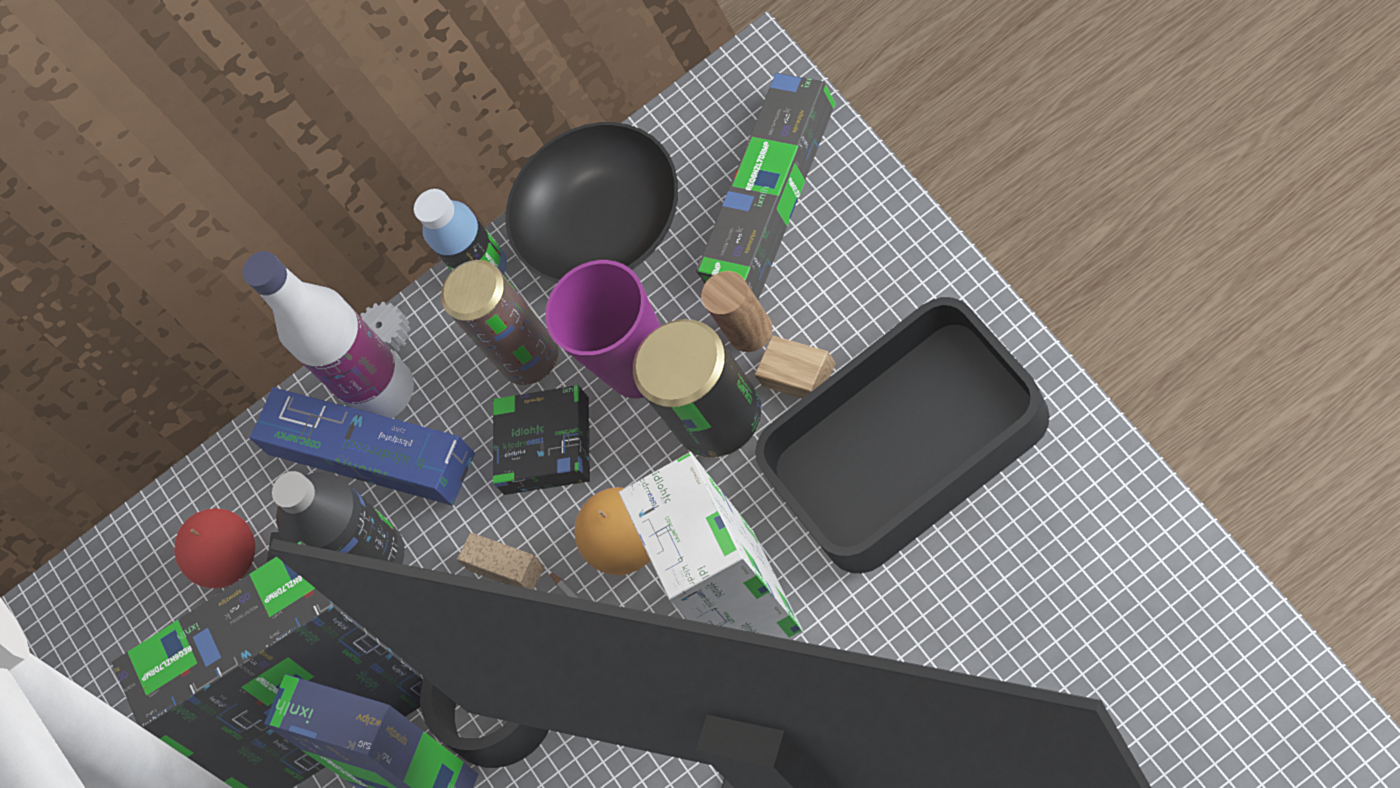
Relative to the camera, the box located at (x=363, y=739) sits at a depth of 1.99 metres.
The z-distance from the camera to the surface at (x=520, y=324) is 2.21 metres.
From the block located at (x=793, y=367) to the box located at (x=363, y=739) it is 0.46 metres.
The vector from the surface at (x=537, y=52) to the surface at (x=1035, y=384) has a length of 0.78 metres.
